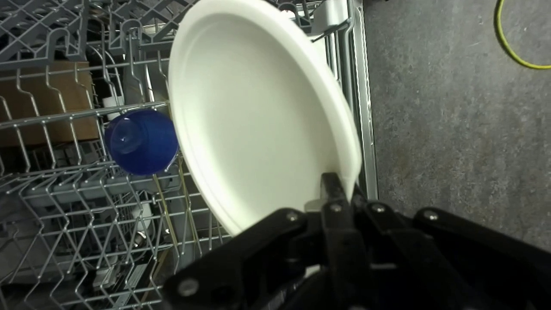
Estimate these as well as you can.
The blue cup at column 141, row 141 sits 359 mm from the camera.
Of the plain white plate at column 254, row 112 and the surface at column 520, row 107, the lower depth value goes to the plain white plate at column 254, row 112.
The surface at column 412, row 207 has a depth from the camera of 1180 mm.
